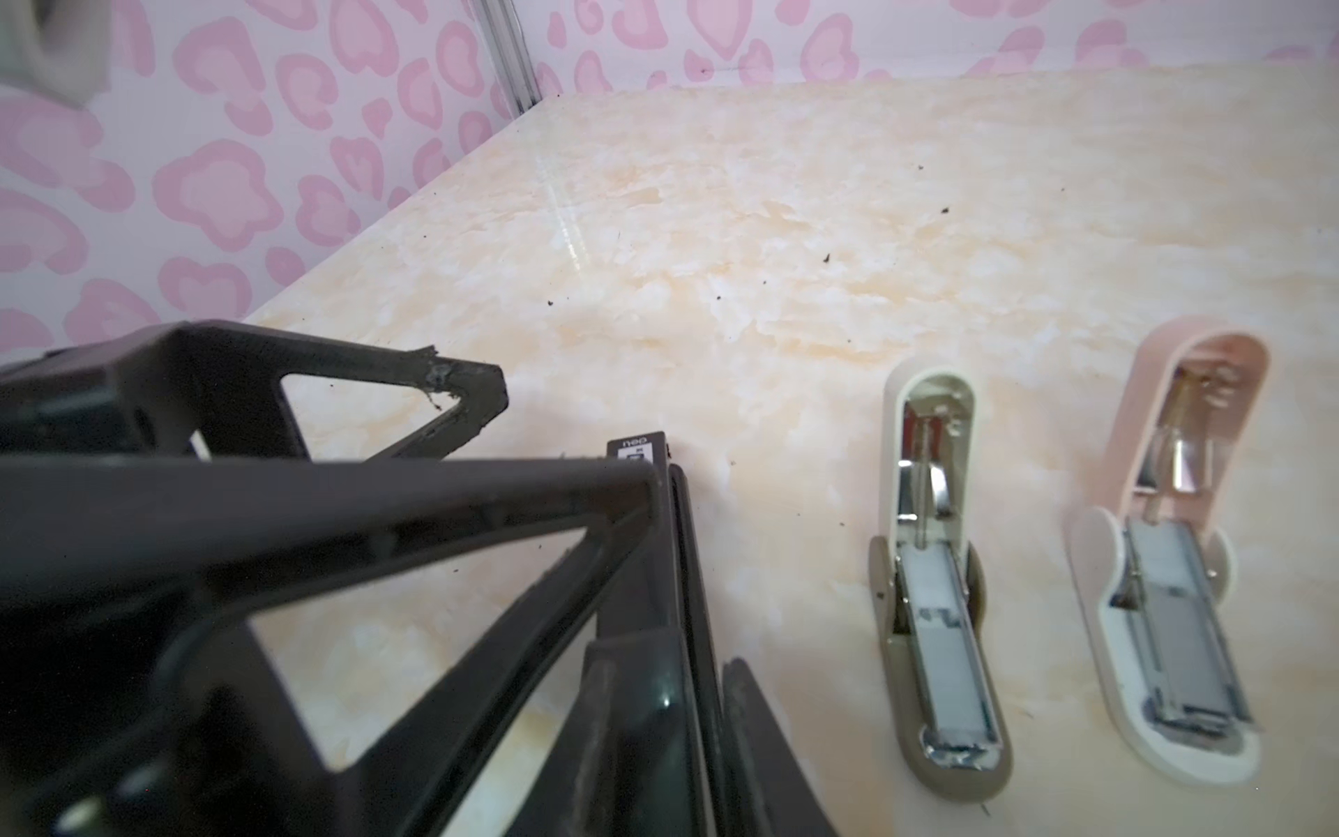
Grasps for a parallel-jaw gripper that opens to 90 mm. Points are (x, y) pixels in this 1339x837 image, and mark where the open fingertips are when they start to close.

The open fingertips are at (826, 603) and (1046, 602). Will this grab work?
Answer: Yes

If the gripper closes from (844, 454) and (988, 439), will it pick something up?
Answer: Yes

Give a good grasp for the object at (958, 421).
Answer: [[845, 605], [1019, 608]]

